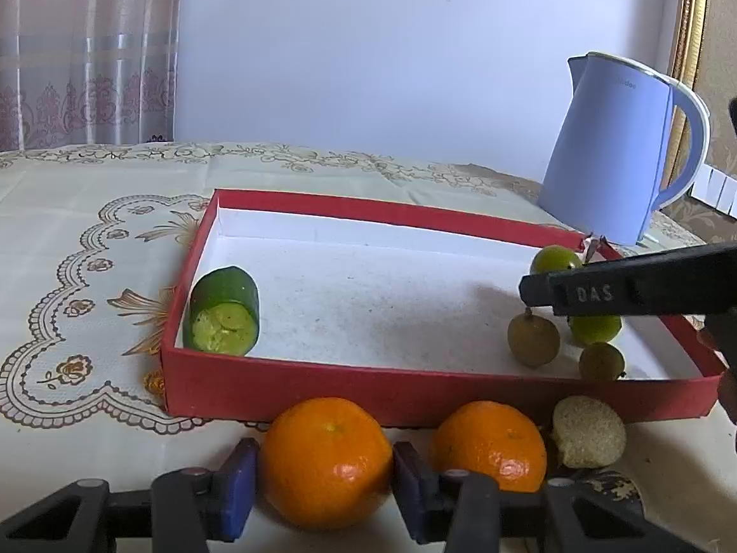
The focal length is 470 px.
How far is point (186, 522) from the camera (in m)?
0.08
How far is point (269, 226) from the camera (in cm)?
32.7
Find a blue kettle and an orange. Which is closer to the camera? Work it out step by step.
Blue kettle: at (603, 174), depth ≈ 47.8 cm
Orange: at (325, 455), depth ≈ 13.3 cm
Comparison: 13.3 < 47.8
Closer: orange
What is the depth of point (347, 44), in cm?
99.9
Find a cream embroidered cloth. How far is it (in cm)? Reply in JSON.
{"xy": [0, 291], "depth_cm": 23.6}
